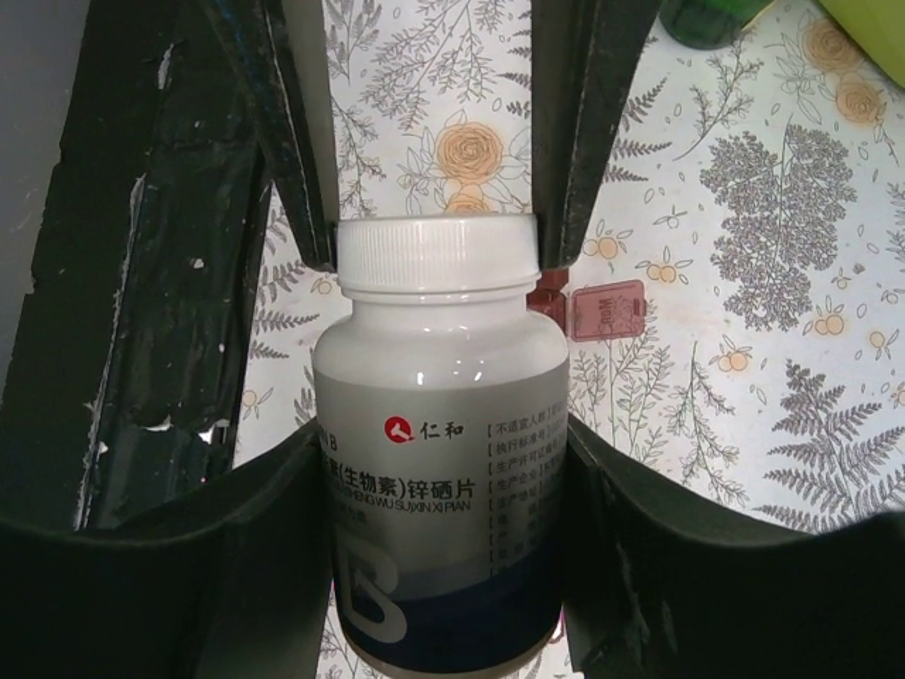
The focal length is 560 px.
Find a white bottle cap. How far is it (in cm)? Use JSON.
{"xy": [473, 253], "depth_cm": 9.1}
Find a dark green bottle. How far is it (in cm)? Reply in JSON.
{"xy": [702, 24], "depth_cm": 32.4}
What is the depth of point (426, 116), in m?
0.332
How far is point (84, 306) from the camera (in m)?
0.310
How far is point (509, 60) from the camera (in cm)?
33.9
